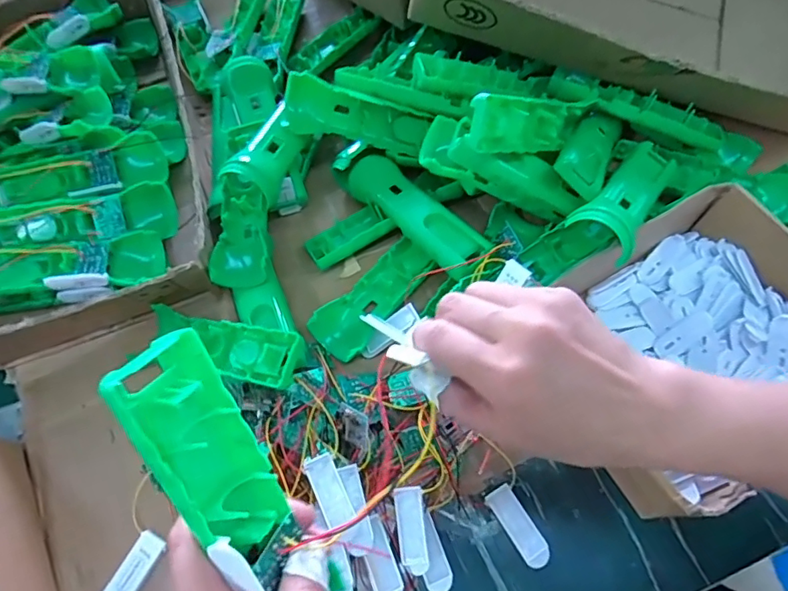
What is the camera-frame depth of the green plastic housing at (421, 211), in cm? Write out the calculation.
Edge pixels: (342, 151), (470, 258)
Real size parallel to the image plane ≈ 14.7 cm
Size in pixels = √((470 - 342)² + (258 - 151)²) = 167 px
Focal length ≈ 520 px
Depth = focal length · real size / size in pixels = 520 · 14.7 / 167 = 45.8 cm
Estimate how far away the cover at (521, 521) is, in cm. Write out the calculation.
Edge pixels: (493, 490), (545, 565)
Real size parallel to the image plane ≈ 6.7 cm
Size in pixels = √((545 - 493)² + (565 - 490)²) = 91 px
Depth = focal length · real size / size in pixels = 520 · 6.7 / 91 = 38.3 cm
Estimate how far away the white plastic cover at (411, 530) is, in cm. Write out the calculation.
Edge pixels: (407, 486), (418, 576)
Real size parallel to the image plane ≈ 6.4 cm
Size in pixels = √((418 - 407)² + (576 - 486)²) = 91 px
Depth = focal length · real size / size in pixels = 520 · 6.4 / 91 = 36.6 cm
